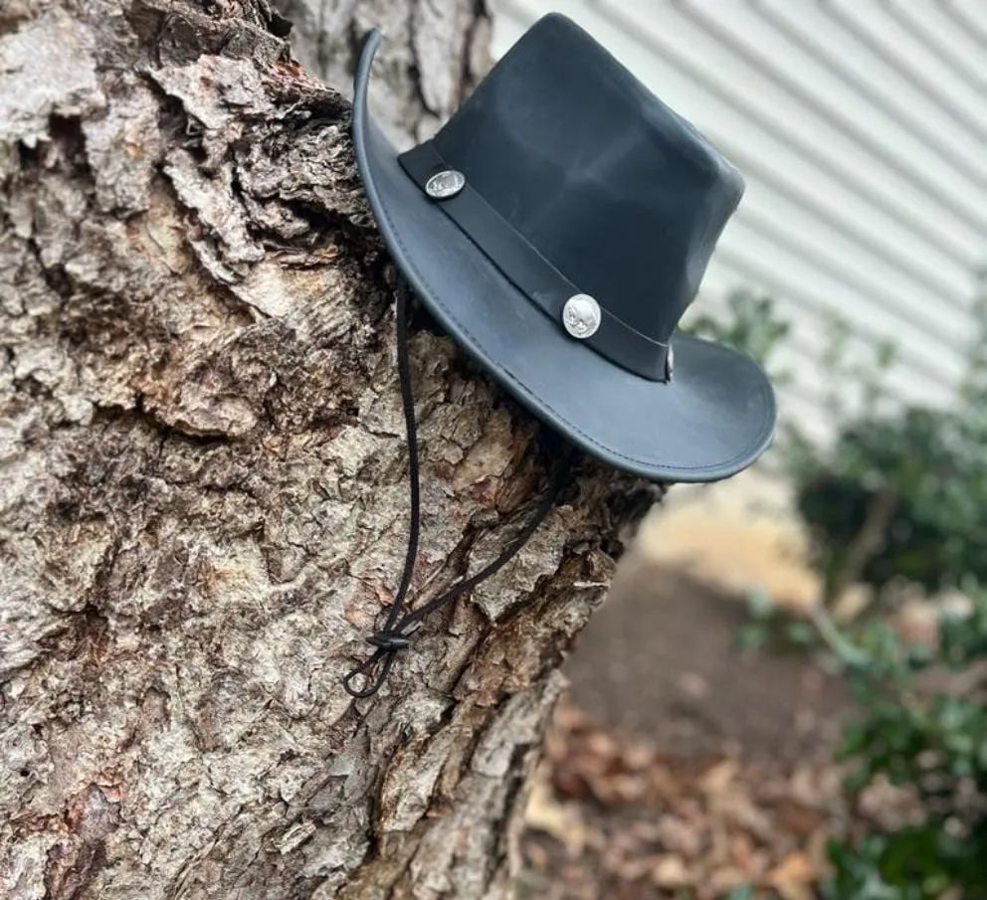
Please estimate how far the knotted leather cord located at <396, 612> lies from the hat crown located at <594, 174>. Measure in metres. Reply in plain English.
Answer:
The distance is about 0.285 meters.
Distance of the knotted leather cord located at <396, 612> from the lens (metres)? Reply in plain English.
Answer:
Somewhere near 0.925 meters.
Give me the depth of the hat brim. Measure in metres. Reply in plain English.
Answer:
0.888 meters.
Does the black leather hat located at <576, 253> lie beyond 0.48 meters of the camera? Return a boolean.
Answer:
True
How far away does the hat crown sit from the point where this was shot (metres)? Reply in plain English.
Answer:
The hat crown sits about 0.903 meters away.
